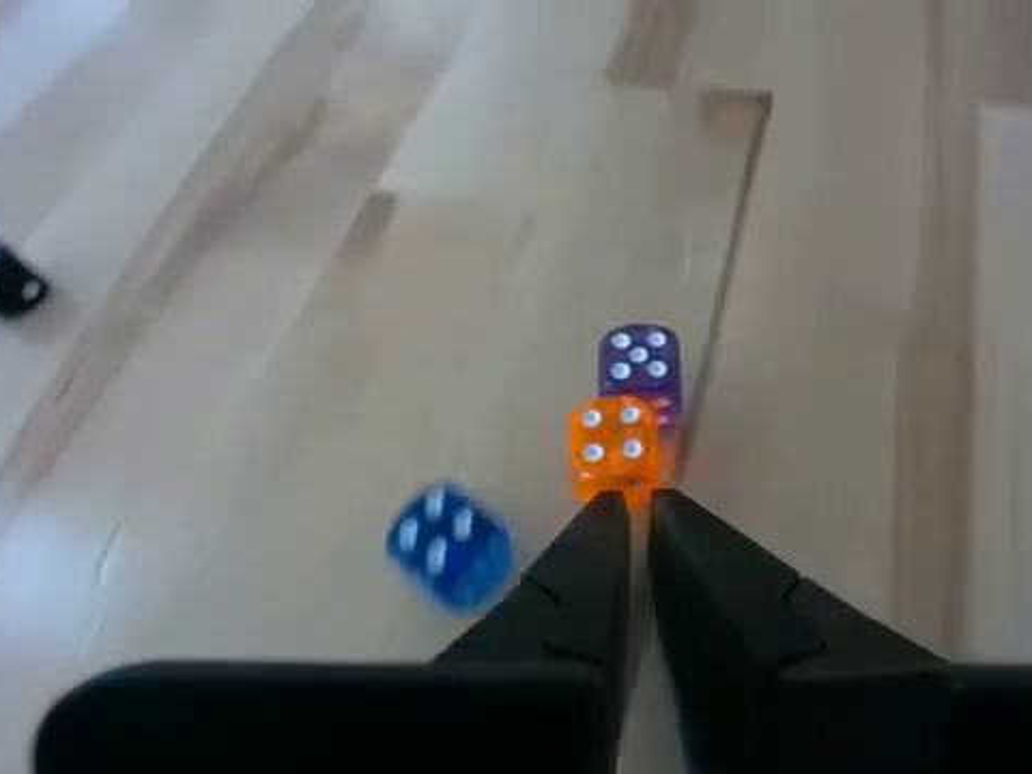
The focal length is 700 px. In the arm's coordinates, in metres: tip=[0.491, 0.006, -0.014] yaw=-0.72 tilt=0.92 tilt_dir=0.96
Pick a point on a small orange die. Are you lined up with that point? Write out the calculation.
Small orange die: pixel (615, 448)
Where the gripper would land if lowered straight down: (643, 523)
Error right in the picture ≈ -0.003 m
Error up in the picture ≈ 0.008 m
Picture right, in the arm's axes = (cos(yaw), sin(yaw)) = (cos(-0.72), sin(-0.72)) = (0.752, -0.659)
Picture up, in the arm's axes = (-sin(yaw), cos(yaw)) = (0.659, 0.752)
Move = error right · picture right + error up · picture up = -0.003 · (0.752, -0.659) + 0.008 · (0.659, 0.752) = (0.003, 0.008) m
Target = tip + move = (0.491, 0.006) + (0.003, 0.008) = (0.494, 0.014) m
Length of the move = √(0.003² + 0.008²) = 0.009 m
Lined up (within 0.02 m)? 0.009 < 0.02, so yes
